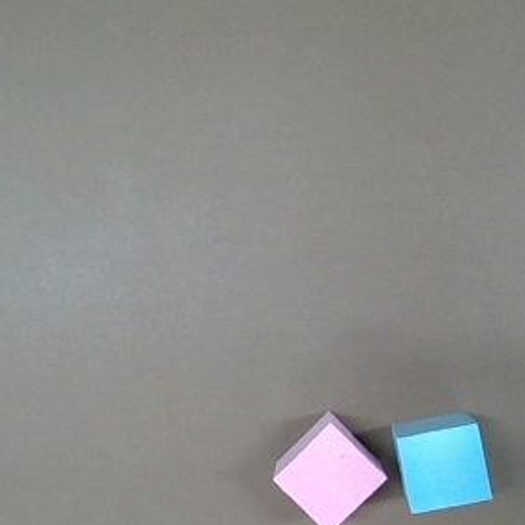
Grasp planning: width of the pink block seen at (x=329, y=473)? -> 65 mm
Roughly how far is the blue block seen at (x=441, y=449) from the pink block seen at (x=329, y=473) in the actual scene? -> 86 mm
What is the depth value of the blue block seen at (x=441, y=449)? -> 541 mm
